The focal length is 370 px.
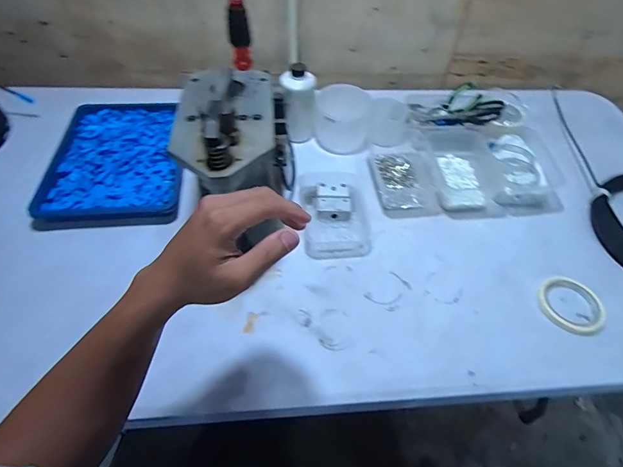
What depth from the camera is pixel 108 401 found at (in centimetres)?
33.5

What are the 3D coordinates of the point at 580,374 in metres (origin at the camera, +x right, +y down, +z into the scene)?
(0.375, 0.197, 0.517)

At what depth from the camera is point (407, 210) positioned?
0.71 m

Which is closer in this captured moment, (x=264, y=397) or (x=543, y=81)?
(x=264, y=397)

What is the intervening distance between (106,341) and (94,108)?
2.189 ft

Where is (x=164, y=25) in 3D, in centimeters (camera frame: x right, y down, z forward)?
(-36.0, -51.1, 90.2)

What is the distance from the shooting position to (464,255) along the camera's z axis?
25.49 inches

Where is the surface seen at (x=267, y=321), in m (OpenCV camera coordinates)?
(-0.064, 0.130, 0.568)

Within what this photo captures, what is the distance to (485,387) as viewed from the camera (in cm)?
50.8

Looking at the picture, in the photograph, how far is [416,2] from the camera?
0.89 m

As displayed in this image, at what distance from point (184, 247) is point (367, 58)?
0.86 meters

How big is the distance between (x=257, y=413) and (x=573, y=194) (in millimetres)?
707

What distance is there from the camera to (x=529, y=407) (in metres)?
1.16

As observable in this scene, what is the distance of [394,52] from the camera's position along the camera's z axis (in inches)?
38.62

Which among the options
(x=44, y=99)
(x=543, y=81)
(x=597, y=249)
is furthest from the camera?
(x=543, y=81)

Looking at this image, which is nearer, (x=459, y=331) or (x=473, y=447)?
(x=459, y=331)

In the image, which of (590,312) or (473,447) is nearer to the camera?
(590,312)

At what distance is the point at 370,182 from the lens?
73.0 cm

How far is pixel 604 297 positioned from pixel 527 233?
0.501ft

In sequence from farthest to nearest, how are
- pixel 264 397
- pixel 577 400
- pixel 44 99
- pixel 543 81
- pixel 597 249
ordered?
1. pixel 577 400
2. pixel 543 81
3. pixel 44 99
4. pixel 597 249
5. pixel 264 397

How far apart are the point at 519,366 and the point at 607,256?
296 mm

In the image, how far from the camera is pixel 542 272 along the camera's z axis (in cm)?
61.6

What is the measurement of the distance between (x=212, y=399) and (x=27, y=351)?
295 mm
